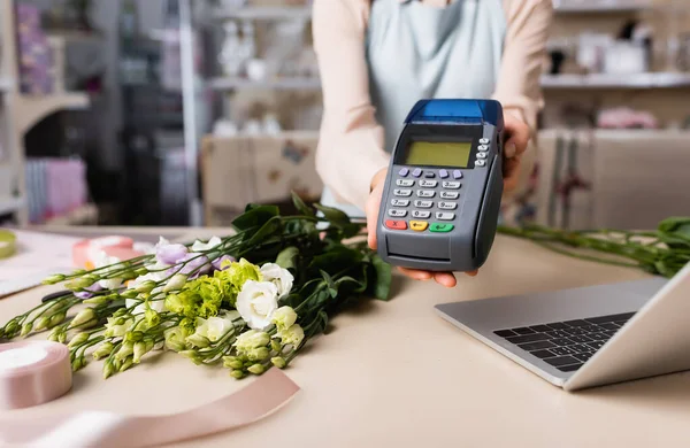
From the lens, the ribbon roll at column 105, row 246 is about 145 centimeters away.
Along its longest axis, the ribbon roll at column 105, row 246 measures 9 centimeters.
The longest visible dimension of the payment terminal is 20 centimeters.
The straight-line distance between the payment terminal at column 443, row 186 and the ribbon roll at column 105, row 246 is 52 centimeters.
